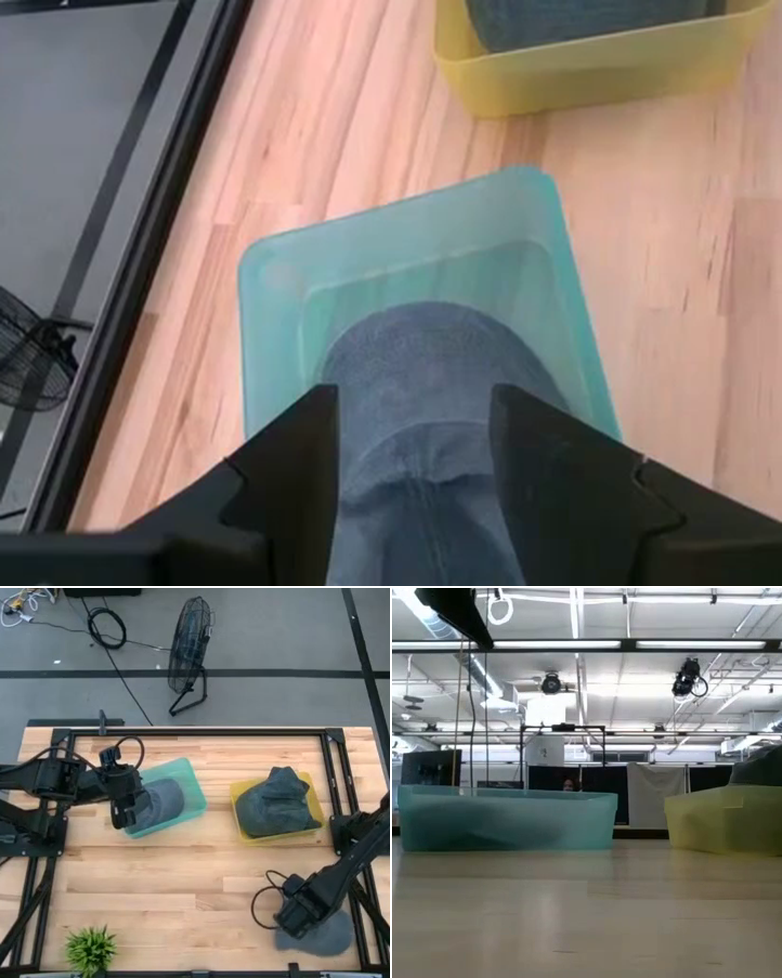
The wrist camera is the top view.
- Depth reading at the surface at x=405, y=12? No need to be exact.
- Its depth is about 50 centimeters.
- Is the surface at x=78, y=213 nearer to the point the photo was taken from than the surface at x=388, y=298?
- no
- what depth is the surface at x=46, y=325 at
No need to be exact.
- Depth: 124 centimeters.
- Report the point-to-point distance between the surface at x=405, y=12 and the surface at x=46, y=325. No need to be exact.
- Approximately 108 centimeters.
- For the surface at x=667, y=277 and the surface at x=462, y=130, which is farther from the camera?
- The surface at x=462, y=130 is the farther one.
